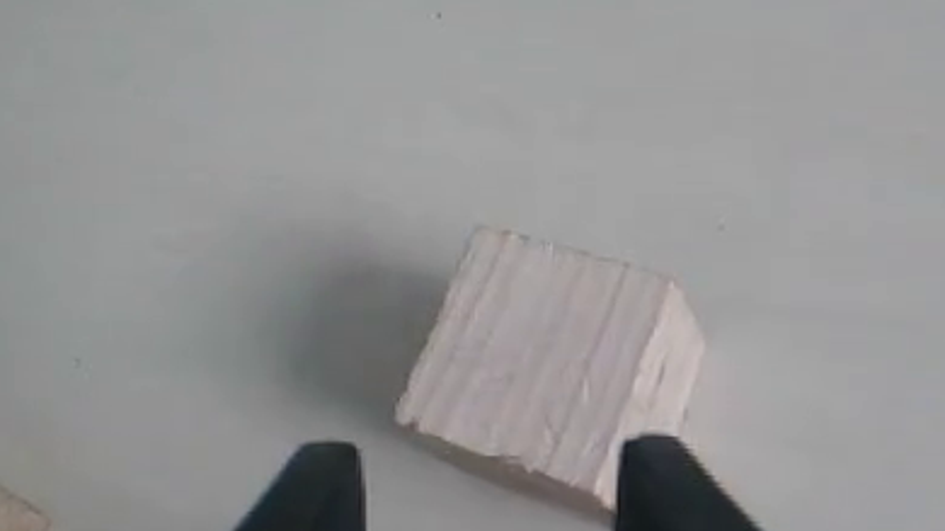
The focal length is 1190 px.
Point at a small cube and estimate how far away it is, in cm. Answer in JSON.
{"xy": [563, 352], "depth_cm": 26.1}
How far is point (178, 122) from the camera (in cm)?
38.9
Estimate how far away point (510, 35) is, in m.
0.362
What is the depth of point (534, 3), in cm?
36.4
